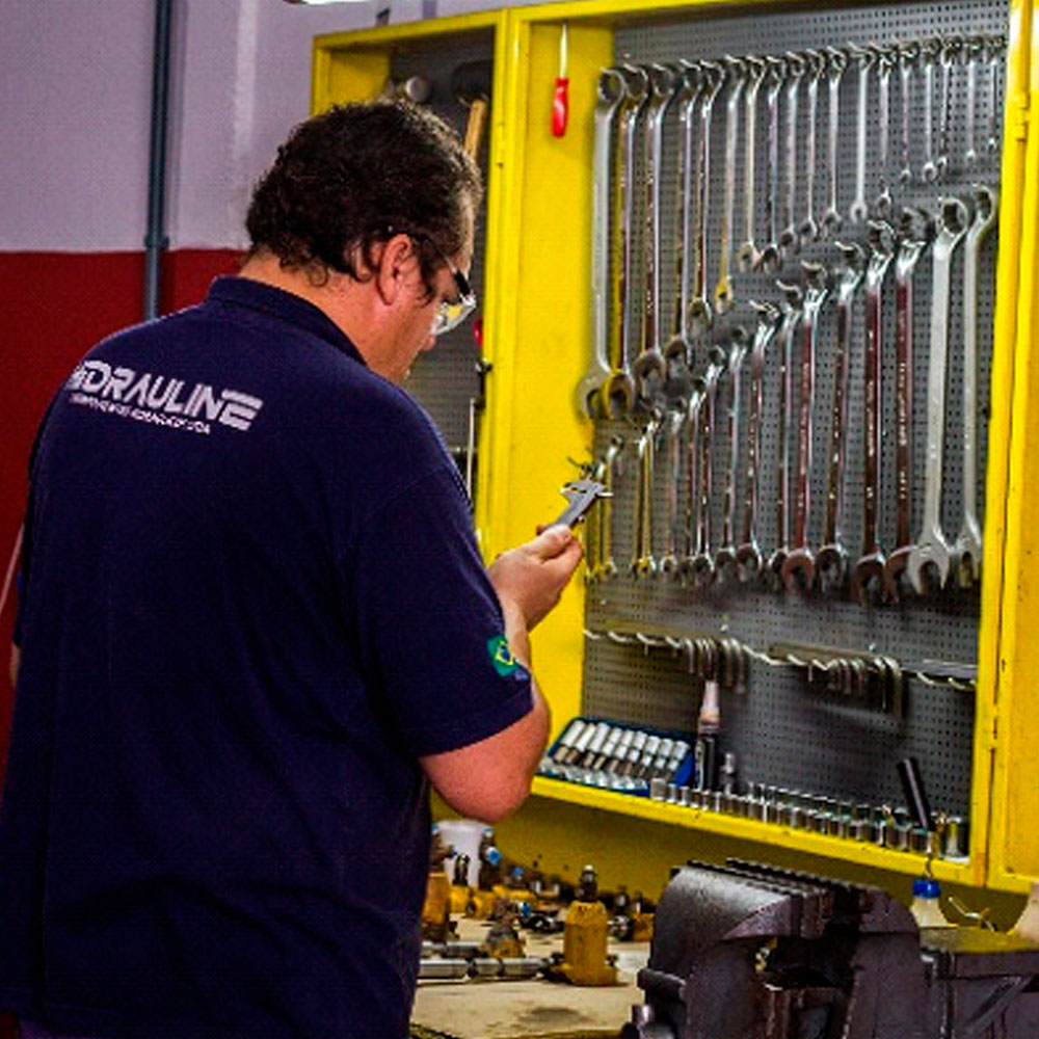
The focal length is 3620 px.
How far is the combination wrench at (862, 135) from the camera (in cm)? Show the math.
Edges: (866, 48), (858, 220)
Physical size across the view ≈ 26.5 cm
Size in the image = sqrt((866 - 858)^2 + (220 - 48)^2) = 172 px
Depth = focal length * physical size / size in the image = 3620 * 26.5 / 172 = 557.7 cm
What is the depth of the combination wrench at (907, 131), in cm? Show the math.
Edges: (908, 42), (907, 182)
Physical size across the view ≈ 21.1 cm
Size in the image = sqrt((908 - 907)^2 + (182 - 42)^2) = 140 px
Depth = focal length * physical size / size in the image = 3620 * 21.1 / 140 = 545.6 cm
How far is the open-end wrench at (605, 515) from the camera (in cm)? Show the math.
Edges: (611, 437), (601, 578)
Physical size across the view ≈ 24.3 cm
Size in the image = sqrt((611 - 601)^2 + (578 - 437)^2) = 141 px
Depth = focal length * physical size / size in the image = 3620 * 24.3 / 141 = 623.9 cm
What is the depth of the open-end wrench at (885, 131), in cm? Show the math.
Edges: (886, 47), (883, 214)
Physical size across the view ≈ 25.6 cm
Size in the image = sqrt((886 - 883)^2 + (214 - 47)^2) = 167 px
Depth = focal length * physical size / size in the image = 3620 * 25.6 / 167 = 554.9 cm
